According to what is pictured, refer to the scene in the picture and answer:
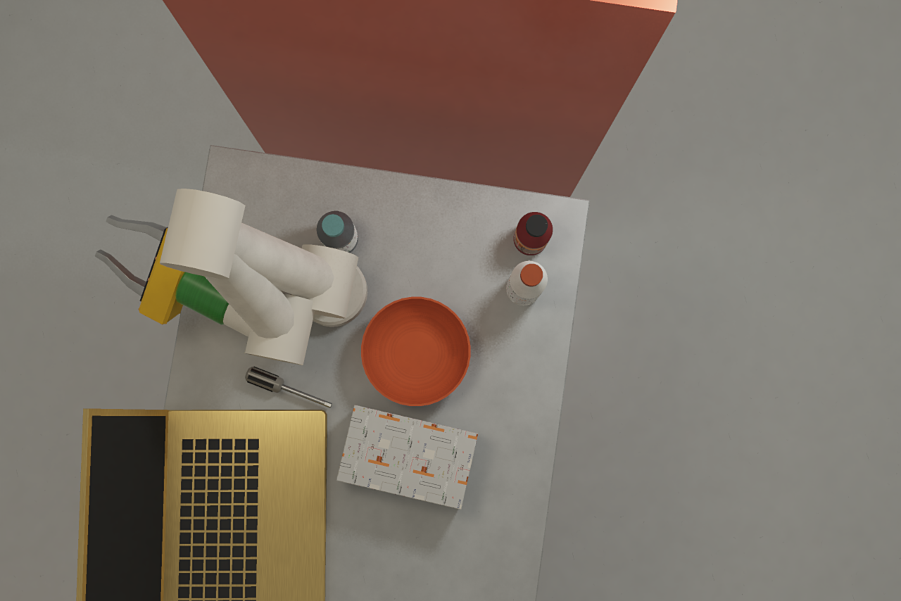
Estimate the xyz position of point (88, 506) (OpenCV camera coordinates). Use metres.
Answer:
(-0.454, 0.258, 1.321)

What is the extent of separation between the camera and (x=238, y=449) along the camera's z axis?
1526 mm

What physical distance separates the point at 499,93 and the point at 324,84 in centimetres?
26.6

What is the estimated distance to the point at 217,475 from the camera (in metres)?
1.521

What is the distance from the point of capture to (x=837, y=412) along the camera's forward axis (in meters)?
2.470

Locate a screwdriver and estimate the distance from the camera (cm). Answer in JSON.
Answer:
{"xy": [276, 384], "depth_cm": 152.6}

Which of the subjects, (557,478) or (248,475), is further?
(557,478)

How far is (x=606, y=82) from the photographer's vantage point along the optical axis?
136.3 cm

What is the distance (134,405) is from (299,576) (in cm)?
109.7

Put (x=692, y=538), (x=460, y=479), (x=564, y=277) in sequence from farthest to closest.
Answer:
1. (x=692, y=538)
2. (x=564, y=277)
3. (x=460, y=479)

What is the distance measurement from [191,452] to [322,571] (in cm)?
25.6

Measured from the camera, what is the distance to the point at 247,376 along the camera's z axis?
1527 mm

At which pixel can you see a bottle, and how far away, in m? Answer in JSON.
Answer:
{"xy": [526, 283], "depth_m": 1.413}

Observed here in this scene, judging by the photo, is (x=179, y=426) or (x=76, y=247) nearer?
(x=179, y=426)

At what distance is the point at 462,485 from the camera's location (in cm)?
147.0

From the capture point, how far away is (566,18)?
1.173 metres

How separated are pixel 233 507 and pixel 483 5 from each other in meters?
0.794

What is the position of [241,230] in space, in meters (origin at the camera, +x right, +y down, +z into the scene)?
(-0.243, -0.081, 1.225)

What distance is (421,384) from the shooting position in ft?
5.061
